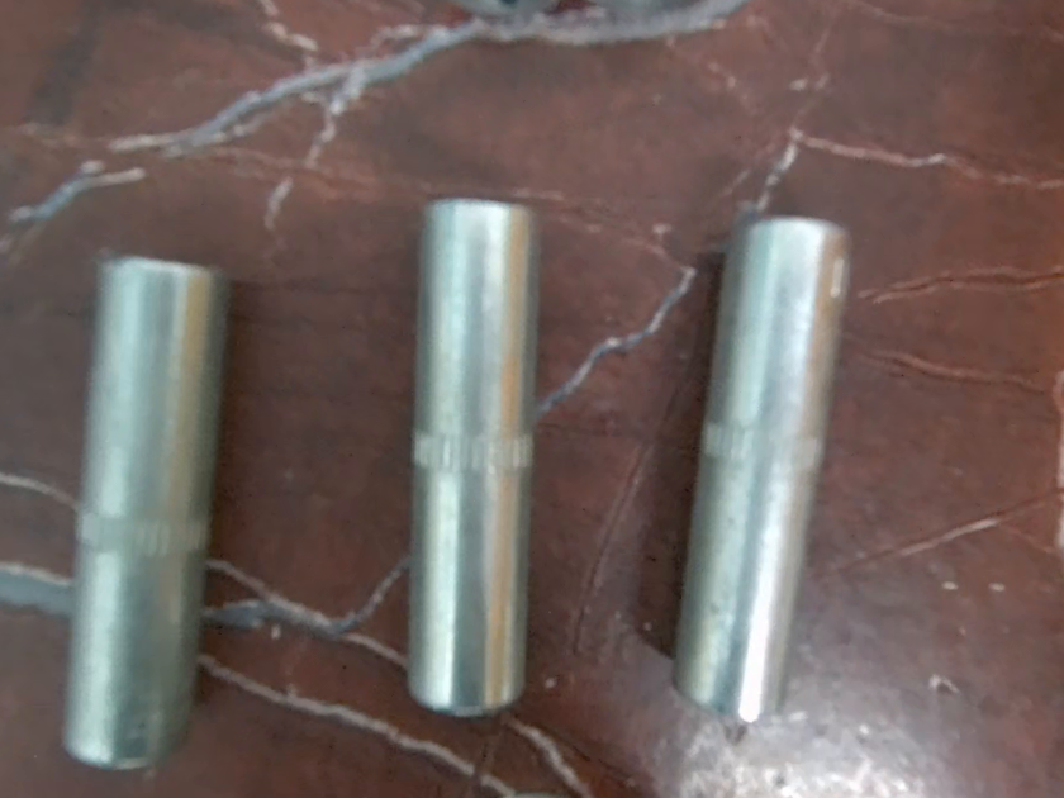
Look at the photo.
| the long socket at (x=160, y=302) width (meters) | 0.012 |
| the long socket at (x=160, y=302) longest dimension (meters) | 0.045 |
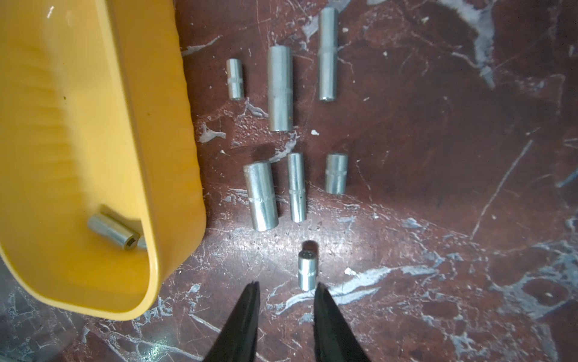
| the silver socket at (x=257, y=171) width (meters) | 0.019 |
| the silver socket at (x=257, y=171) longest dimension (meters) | 0.047 |
